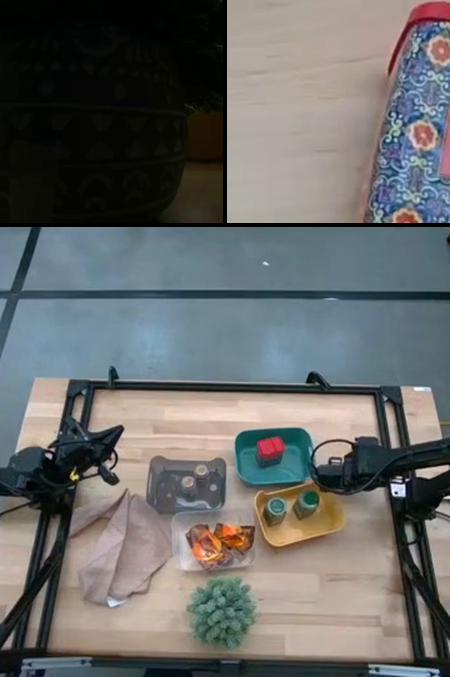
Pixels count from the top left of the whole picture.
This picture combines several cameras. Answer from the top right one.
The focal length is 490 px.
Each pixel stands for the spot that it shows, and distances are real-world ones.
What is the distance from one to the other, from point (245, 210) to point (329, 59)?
56mm

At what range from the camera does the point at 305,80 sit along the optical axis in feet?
0.544

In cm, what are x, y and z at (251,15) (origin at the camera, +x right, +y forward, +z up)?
(-2.7, 17.1, 3.1)

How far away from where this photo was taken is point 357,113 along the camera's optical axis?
0.163 m

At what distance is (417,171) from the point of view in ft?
0.372

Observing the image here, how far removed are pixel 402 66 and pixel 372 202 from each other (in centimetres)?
3.6

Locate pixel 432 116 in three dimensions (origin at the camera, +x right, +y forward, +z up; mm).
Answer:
(23, 118, -1)

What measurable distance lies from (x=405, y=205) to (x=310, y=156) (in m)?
0.053

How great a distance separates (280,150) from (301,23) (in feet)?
0.146

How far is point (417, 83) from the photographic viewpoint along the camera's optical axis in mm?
121

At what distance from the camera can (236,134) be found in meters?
0.159

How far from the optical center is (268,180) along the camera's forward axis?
15.5cm

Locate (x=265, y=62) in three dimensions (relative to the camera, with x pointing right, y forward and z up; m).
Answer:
(-0.023, 0.167, 0.015)

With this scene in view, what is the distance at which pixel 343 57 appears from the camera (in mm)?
169

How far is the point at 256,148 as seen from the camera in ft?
0.516

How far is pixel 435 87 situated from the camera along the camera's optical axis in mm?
121
